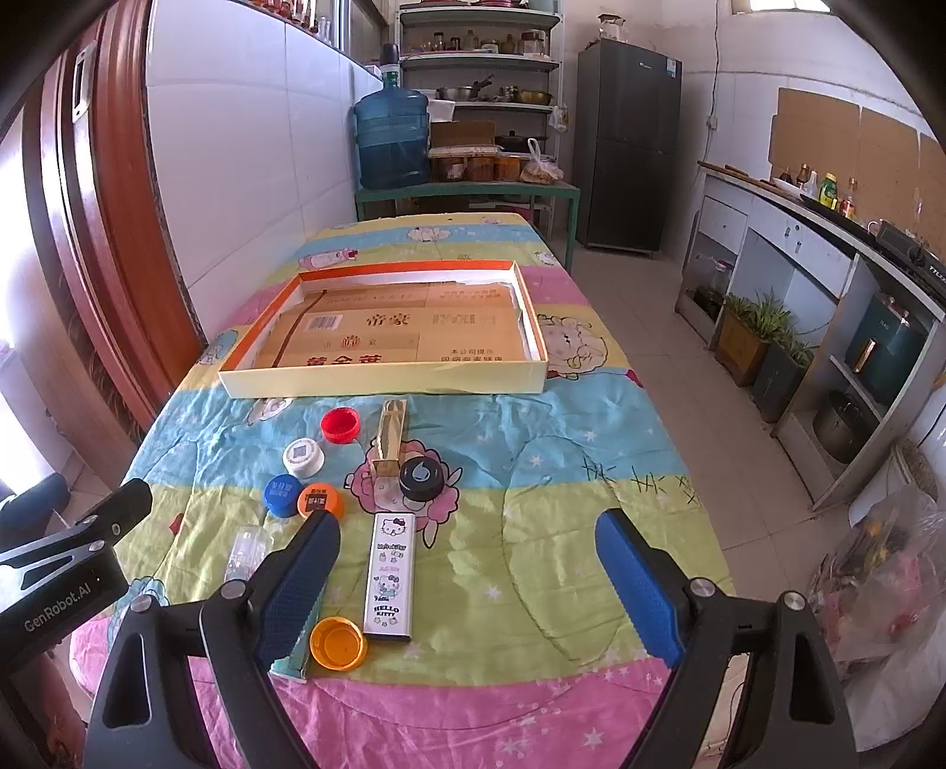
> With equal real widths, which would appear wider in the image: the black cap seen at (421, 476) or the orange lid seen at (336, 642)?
the orange lid
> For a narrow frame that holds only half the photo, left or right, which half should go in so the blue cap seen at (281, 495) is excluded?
right
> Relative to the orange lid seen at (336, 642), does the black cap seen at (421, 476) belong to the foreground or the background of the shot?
the background
